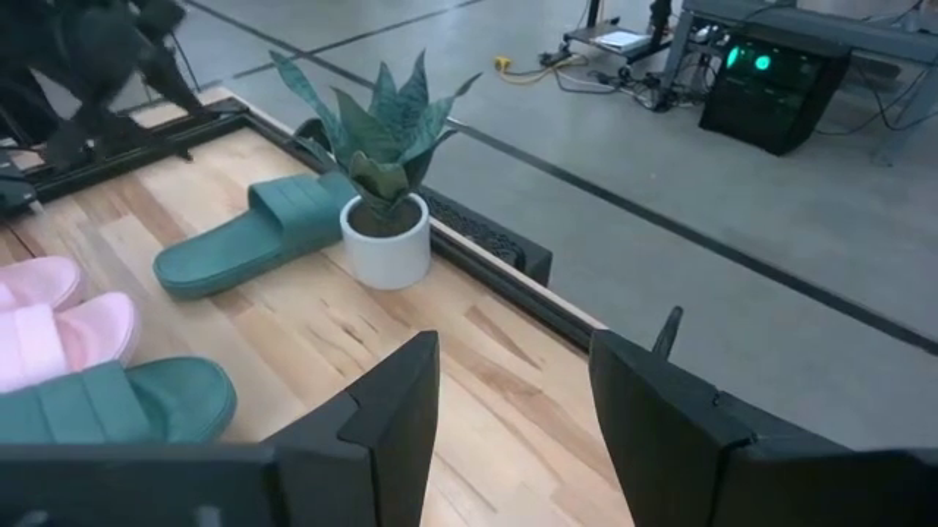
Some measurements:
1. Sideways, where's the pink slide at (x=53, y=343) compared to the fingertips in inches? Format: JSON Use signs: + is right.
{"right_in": -13.3}
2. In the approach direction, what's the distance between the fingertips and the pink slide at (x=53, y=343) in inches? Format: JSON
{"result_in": 9.0}
